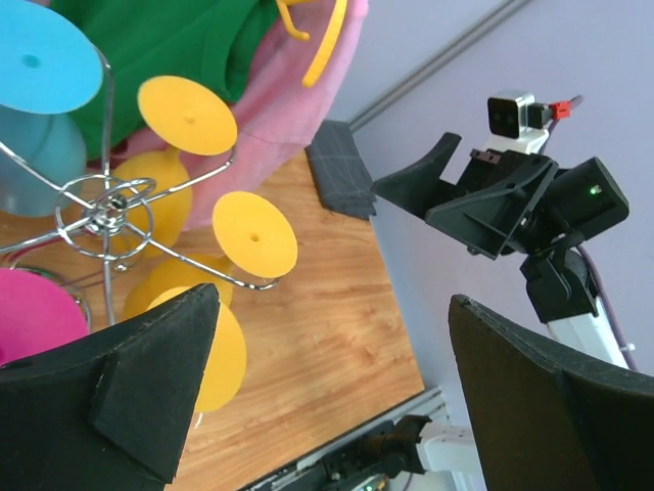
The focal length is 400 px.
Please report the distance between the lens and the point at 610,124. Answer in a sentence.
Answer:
In this image, the depth of the point at 610,124 is roughly 723 millimeters.
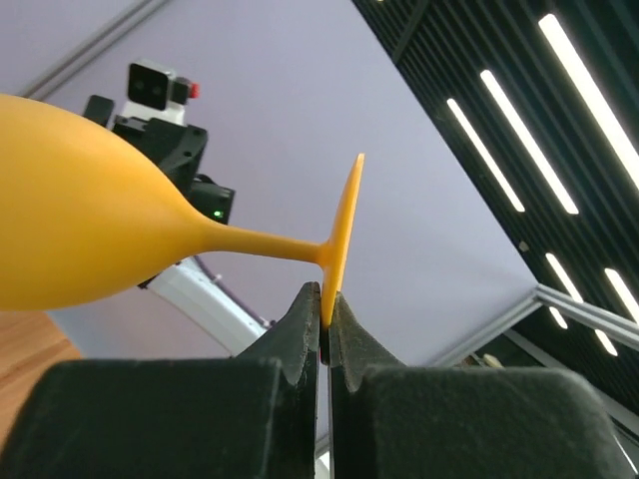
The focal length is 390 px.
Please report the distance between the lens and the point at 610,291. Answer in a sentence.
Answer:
In this image, the depth of the point at 610,291 is roughly 3038 millimeters.
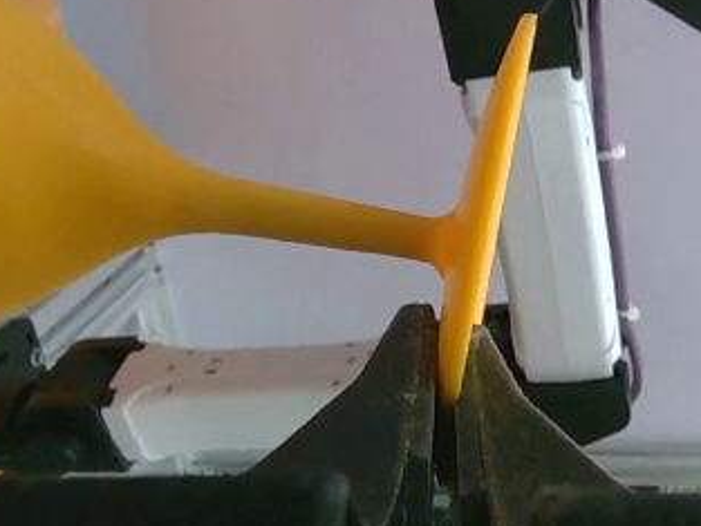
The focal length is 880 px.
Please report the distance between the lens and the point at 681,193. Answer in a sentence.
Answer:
In this image, the depth of the point at 681,193 is roughly 745 millimeters.
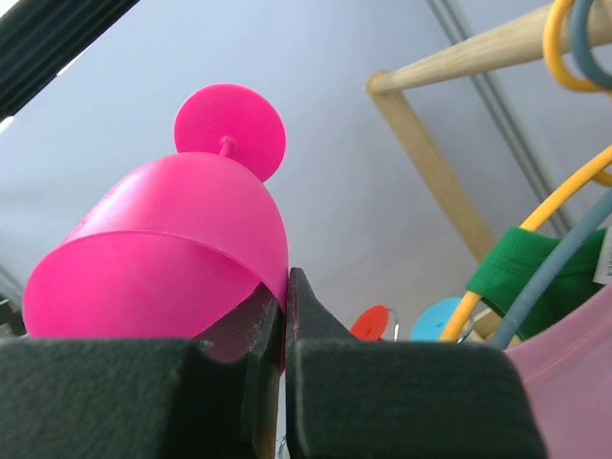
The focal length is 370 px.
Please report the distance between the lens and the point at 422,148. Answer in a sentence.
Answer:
In this image, the depth of the point at 422,148 is roughly 650 millimeters.
